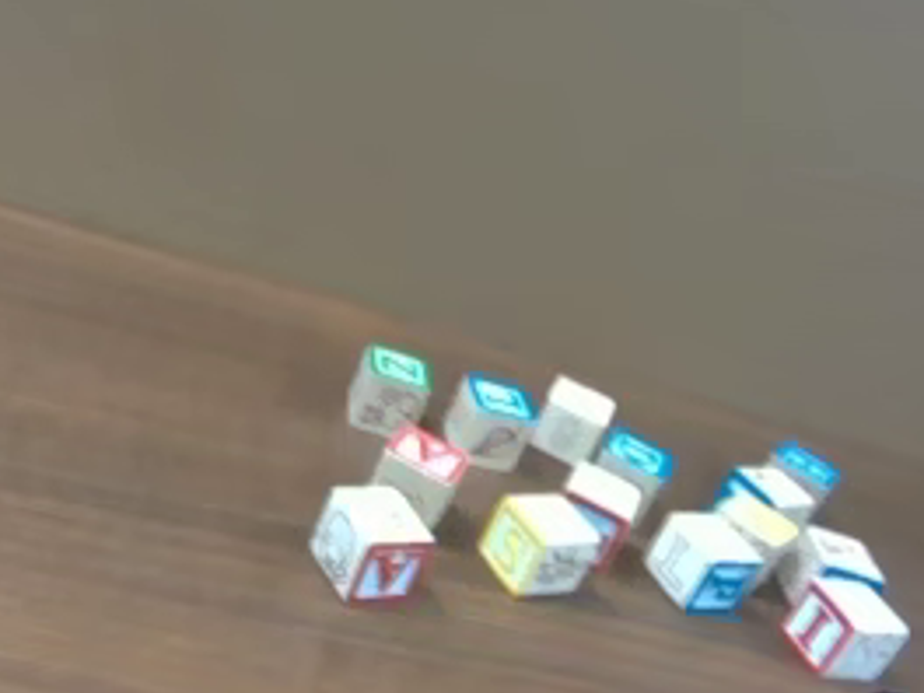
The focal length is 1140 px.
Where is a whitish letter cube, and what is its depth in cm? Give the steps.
Pixel: (369, 544)
Edge pixels: (313, 544), (432, 544)
Span in pixels = 432 - 313 = 119 px
Real span ≈ 4.4 cm
Depth = focal length * real span / span in pixels = 1140 * 4.4 / 119 = 42.2 cm
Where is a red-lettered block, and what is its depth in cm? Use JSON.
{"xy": [421, 467], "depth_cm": 45.4}
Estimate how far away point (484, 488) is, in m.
0.508
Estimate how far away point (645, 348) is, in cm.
66.0
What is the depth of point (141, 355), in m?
0.515
